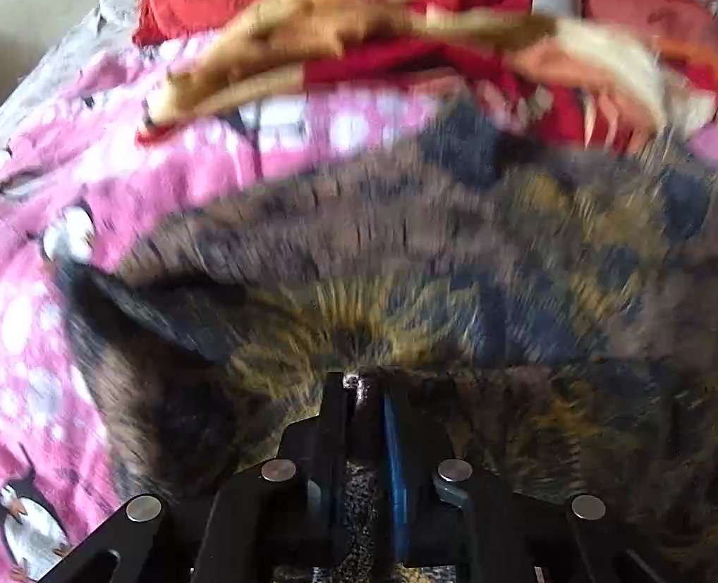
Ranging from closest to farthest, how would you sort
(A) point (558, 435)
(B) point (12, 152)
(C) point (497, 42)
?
(A) point (558, 435) → (C) point (497, 42) → (B) point (12, 152)

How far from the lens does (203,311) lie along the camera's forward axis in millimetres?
123

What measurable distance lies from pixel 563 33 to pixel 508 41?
0.156 ft

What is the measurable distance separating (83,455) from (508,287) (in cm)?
17.1

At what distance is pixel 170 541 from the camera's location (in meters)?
0.063

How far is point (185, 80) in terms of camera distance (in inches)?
7.22

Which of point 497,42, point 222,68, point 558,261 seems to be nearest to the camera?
point 558,261

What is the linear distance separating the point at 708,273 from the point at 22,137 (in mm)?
502

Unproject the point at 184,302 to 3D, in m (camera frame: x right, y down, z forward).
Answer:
(-0.052, 0.003, 0.122)

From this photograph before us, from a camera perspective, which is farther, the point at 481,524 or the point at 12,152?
the point at 12,152

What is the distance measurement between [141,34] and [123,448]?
59.0 centimetres

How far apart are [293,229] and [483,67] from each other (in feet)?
0.485

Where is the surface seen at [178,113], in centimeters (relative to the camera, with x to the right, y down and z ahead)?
(-8.9, -8.7, 18.7)

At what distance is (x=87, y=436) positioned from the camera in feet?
0.453

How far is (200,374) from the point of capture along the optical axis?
0.117 meters

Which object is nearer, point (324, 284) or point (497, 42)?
point (324, 284)

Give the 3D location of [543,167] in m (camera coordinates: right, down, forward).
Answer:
(0.084, -0.056, 0.180)

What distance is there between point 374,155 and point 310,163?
0.033m

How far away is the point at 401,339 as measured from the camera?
5.30 inches

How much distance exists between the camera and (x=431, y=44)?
0.199 meters

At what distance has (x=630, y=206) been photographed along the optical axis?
0.583 ft

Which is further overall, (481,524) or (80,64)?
(80,64)

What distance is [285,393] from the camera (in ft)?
0.398
